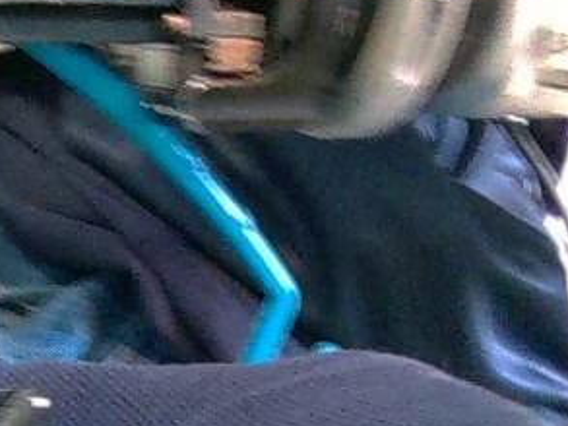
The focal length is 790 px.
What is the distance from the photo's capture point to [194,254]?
0.790 feet

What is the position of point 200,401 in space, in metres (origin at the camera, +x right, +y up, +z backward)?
(-0.011, -0.026, -0.105)

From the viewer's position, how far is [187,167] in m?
0.173

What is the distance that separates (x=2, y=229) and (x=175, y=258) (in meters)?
0.057

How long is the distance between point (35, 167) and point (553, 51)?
0.487ft

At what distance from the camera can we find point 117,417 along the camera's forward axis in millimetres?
104

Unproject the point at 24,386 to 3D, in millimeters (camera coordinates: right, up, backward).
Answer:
(-38, -25, -111)

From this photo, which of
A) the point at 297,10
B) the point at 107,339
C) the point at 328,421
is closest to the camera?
the point at 328,421

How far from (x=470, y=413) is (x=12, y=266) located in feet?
0.601

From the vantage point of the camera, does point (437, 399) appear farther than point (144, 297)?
No

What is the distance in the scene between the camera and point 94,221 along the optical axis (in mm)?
242

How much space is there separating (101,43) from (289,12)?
0.108 ft

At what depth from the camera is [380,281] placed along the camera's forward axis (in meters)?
0.244

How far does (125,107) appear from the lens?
156mm

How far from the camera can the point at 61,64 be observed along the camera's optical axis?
147mm

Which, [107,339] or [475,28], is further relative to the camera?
[107,339]

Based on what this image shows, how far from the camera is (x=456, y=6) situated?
5.94 inches

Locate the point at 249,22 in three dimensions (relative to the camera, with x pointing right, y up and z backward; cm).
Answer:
(-0.7, 3.3, -14.3)

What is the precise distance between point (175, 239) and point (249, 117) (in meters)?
0.104

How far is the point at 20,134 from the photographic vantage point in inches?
9.51

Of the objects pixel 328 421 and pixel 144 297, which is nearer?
pixel 328 421

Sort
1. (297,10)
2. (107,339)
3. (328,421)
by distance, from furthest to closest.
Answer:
(107,339) → (297,10) → (328,421)

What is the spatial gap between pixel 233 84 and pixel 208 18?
1.3 cm
